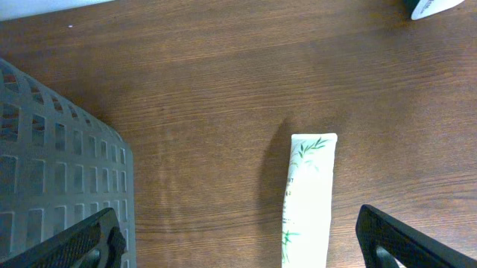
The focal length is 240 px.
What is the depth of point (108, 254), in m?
0.09
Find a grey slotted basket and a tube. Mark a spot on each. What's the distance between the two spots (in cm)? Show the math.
Grey slotted basket: pixel (67, 155), depth: about 21.7 cm
Tube: pixel (307, 203), depth: about 29.6 cm
Offset in the image plane: about 24.8 cm
Depth offset = 29.6 - 21.7 = 7.9 cm
Total distance = sqrt(offset in the image plane^2 + depth offset^2) = sqrt(24.8^2 + 7.9^2) = 26.0 cm
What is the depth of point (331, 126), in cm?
35.6
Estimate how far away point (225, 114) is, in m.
0.38
